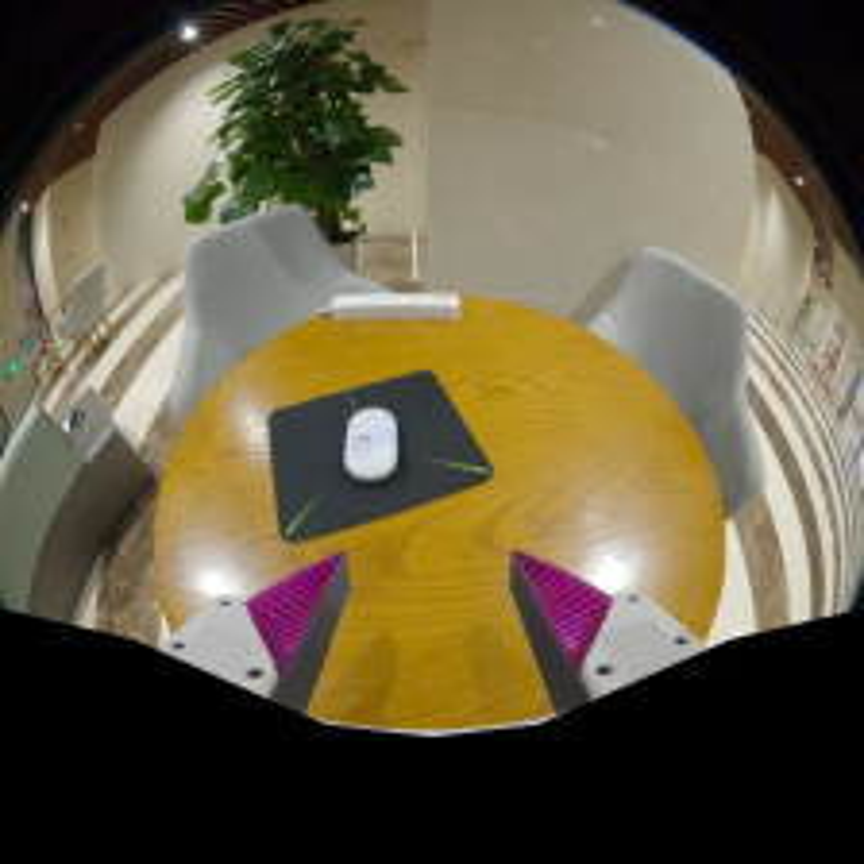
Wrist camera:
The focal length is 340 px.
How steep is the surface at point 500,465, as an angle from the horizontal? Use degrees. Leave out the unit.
0
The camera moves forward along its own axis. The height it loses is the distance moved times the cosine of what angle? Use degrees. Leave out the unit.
40
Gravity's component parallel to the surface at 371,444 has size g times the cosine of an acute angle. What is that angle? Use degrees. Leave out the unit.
88
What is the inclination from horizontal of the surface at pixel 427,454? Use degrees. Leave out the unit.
0
